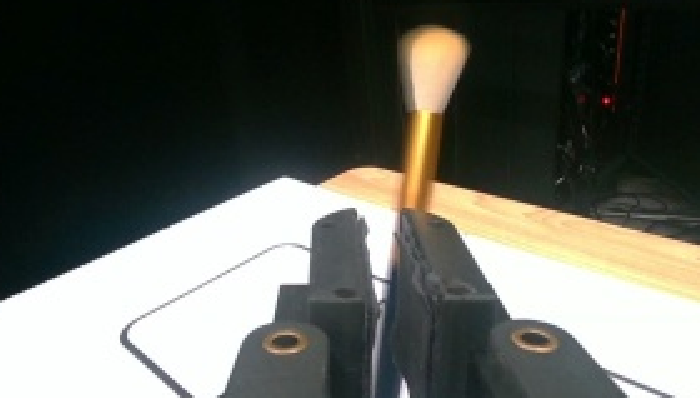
Operator: is pixel x=588, y=18 further away than 0.8 m from cam
Return a boolean.
Robot: True
Operator: pixel x=548, y=266 or pixel x=331, y=101 nearer to camera
Robot: Looks like pixel x=548, y=266.
Operator: For this image, is the camera closer to pixel x=523, y=123 or not, when compared with pixel x=368, y=16? Return a boolean.
Robot: False
Operator: What's the z-distance of pixel x=8, y=193 from the camera?
Robot: Its depth is about 0.93 m.
Operator: camera to pixel x=451, y=199 distance pls
Robot: I'd say 0.48 m.
Operator: I'm wondering how far pixel x=523, y=123 is from pixel x=548, y=266.
Robot: About 1.24 m apart.
Operator: Let me check the distance from pixel x=8, y=193 to pixel x=331, y=101.
Robot: 0.77 m or so.
